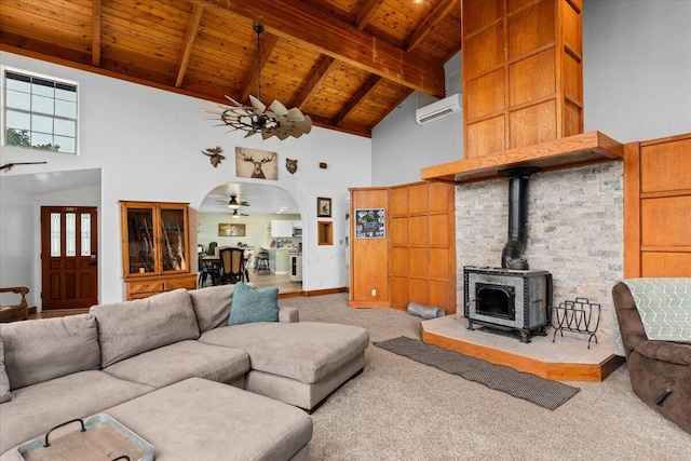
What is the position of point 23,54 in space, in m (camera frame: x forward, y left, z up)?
(4.72, 4.35, 2.37)

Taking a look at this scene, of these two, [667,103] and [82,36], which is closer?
[667,103]

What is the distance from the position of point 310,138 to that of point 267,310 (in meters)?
4.78

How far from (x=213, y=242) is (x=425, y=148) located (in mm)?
9229

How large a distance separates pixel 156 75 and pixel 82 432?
572 cm

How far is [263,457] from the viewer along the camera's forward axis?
1463 mm

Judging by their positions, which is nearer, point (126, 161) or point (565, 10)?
point (565, 10)

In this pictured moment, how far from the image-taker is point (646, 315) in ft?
9.51

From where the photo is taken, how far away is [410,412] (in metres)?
2.63

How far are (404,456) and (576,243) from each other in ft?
10.6

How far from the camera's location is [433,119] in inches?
258

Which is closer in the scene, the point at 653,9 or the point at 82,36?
the point at 653,9

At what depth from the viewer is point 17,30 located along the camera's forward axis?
465cm

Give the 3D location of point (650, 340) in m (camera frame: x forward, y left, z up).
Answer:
(2.77, -2.42, -0.87)

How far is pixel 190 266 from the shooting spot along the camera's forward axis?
5734 millimetres

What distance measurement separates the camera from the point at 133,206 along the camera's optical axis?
5.16 metres

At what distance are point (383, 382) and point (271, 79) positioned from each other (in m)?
5.46

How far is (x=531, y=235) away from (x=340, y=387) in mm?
3056

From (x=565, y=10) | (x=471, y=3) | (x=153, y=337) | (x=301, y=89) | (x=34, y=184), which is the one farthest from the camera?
(x=301, y=89)

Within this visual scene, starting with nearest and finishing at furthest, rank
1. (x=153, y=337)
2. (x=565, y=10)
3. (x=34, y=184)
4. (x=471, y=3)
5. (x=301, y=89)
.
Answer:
(x=153, y=337) < (x=565, y=10) < (x=471, y=3) < (x=34, y=184) < (x=301, y=89)

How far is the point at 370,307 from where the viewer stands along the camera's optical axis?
6.64 metres

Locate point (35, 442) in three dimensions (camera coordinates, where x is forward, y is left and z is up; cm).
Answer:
(142, 126, -86)

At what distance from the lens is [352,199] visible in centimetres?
687
